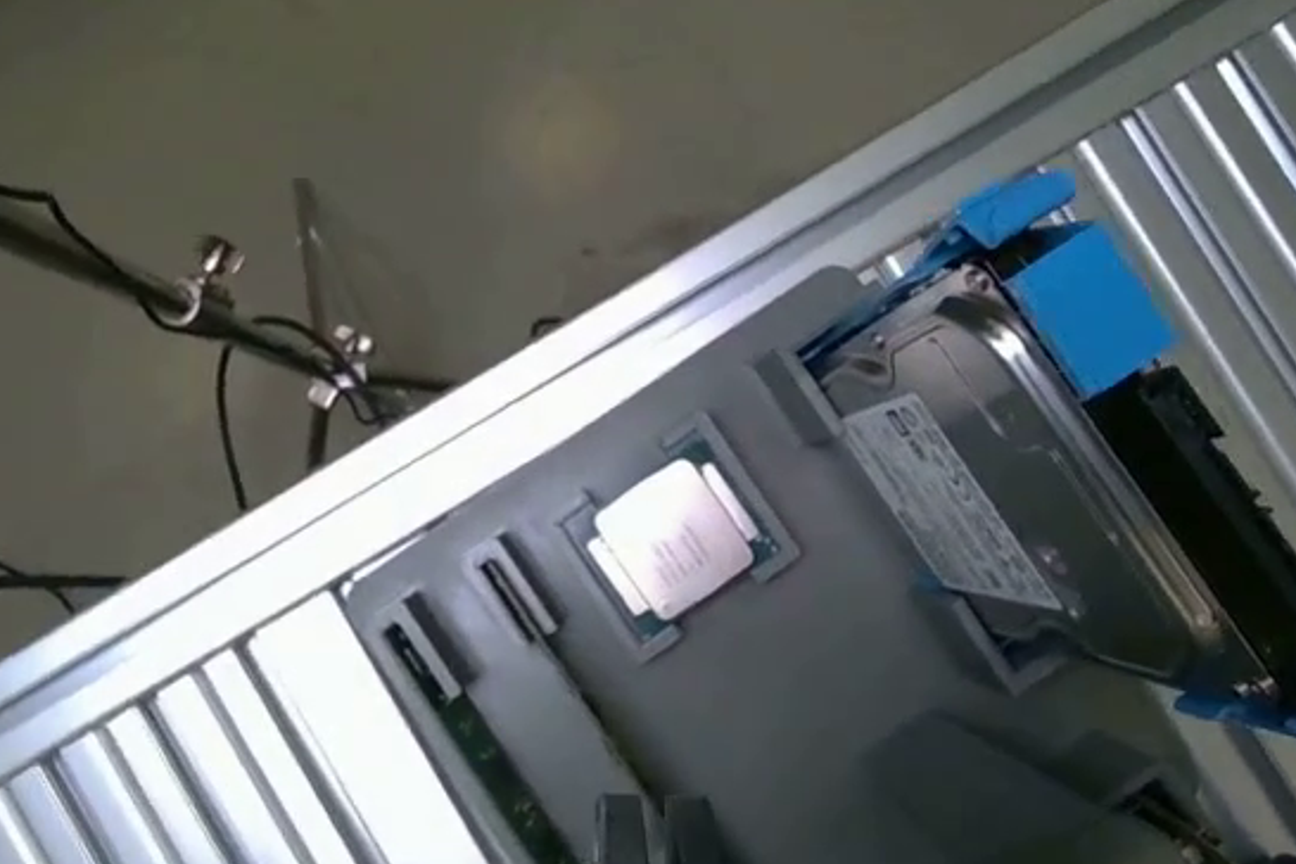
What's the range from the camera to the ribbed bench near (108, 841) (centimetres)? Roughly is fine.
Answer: 32 cm or so.
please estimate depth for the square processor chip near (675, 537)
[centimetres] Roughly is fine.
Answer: That's 30 cm.
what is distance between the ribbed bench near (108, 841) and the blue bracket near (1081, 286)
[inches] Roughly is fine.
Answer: approx 13 in
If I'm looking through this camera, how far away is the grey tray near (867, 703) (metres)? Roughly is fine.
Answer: I'd say 0.31 m.
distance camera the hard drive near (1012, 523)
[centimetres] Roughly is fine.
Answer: 21 cm from the camera.
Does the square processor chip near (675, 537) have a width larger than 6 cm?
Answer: No.
